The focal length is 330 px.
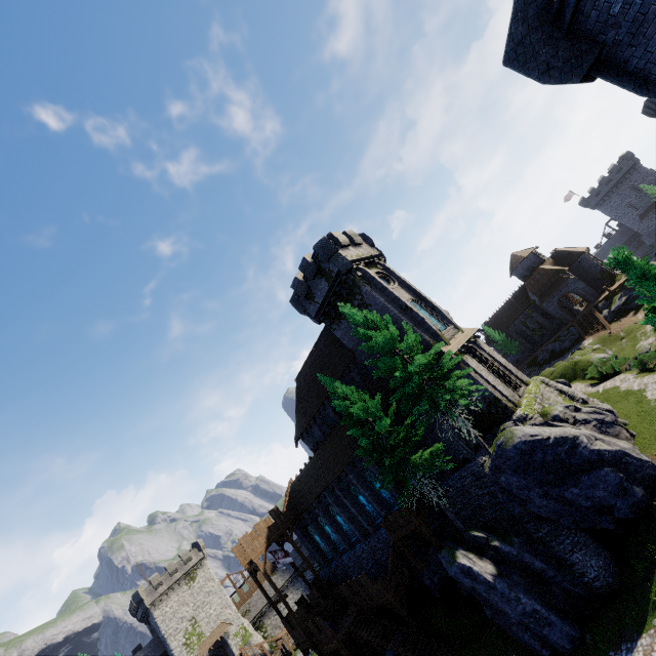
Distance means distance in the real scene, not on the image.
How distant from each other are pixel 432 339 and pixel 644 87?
777 inches

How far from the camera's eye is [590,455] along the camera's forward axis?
1706 centimetres

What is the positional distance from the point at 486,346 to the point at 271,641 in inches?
2467

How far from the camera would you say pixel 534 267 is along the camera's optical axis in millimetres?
55531

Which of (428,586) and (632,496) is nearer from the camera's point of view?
(632,496)

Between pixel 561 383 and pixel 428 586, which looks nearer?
pixel 428 586

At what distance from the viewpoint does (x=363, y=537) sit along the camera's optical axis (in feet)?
102

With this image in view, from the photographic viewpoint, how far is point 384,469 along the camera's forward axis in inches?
858

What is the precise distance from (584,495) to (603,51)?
1878 centimetres

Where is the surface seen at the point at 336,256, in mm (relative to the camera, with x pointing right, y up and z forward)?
(738, 6034, 27781)

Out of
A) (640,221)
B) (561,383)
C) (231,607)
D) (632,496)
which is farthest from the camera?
(640,221)

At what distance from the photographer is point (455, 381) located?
749 inches

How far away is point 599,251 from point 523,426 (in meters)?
81.8

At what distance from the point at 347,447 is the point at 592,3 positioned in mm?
29073

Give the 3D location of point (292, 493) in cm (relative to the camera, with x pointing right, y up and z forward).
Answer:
(-421, -1973, 3909)

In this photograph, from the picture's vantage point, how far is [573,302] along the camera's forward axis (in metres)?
59.2

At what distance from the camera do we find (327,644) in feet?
89.0

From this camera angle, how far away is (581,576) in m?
17.7

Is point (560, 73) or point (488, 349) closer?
point (560, 73)

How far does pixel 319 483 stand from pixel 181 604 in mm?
40759

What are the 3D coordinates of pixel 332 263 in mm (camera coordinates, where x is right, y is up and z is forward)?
(394, 5469, 28000)

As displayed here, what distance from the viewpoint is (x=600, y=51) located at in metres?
6.69

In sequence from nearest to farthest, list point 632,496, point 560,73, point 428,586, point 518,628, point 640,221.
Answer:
point 560,73
point 632,496
point 518,628
point 428,586
point 640,221
